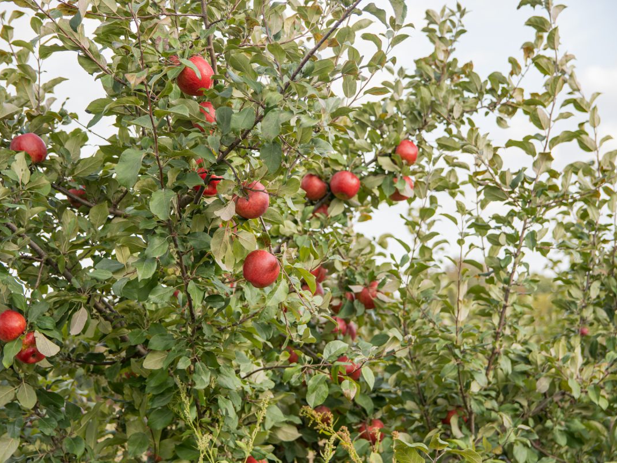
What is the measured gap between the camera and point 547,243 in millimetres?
2662

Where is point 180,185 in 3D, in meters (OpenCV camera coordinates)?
(-0.37, -0.13, 1.74)

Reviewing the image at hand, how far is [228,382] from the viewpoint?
1.95 m

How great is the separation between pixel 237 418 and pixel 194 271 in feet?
1.89

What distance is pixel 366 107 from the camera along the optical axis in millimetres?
2868

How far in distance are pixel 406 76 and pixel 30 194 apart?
1875 millimetres

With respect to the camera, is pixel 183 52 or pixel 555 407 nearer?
pixel 183 52

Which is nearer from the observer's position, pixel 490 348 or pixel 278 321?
pixel 278 321

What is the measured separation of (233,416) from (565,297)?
8.35 ft

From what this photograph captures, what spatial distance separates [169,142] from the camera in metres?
1.69

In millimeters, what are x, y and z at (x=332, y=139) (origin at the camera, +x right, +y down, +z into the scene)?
(73, -283, 1856)

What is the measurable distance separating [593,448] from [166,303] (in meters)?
2.22

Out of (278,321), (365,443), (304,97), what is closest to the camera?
(304,97)

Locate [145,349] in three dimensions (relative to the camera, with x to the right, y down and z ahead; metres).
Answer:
(-0.60, 0.44, 2.22)

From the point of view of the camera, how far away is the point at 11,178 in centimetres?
186

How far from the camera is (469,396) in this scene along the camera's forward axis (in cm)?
259

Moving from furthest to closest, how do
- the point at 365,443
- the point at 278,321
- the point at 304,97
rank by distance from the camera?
the point at 365,443 → the point at 278,321 → the point at 304,97

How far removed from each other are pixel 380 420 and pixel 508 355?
0.67 m

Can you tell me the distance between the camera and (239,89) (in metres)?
1.68

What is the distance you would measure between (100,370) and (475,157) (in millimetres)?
1854

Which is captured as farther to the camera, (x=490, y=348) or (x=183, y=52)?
(x=490, y=348)

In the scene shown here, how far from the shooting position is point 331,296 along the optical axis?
2.16m

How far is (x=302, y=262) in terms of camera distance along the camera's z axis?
212cm
